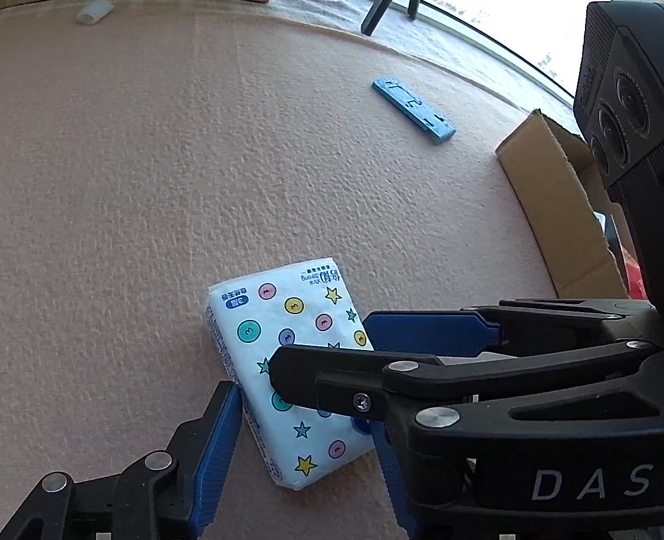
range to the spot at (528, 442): 4.5 centimeters.
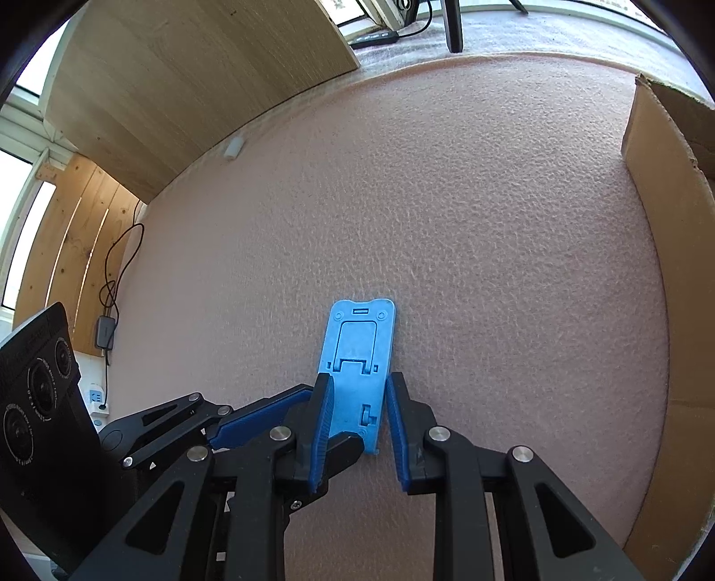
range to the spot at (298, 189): 20.7 centimeters.
